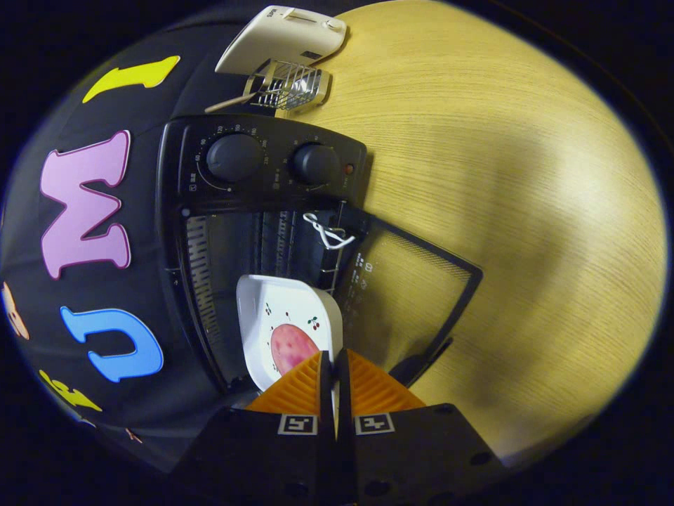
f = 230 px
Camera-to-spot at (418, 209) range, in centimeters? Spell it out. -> Nineteen centimetres
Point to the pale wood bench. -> (512, 211)
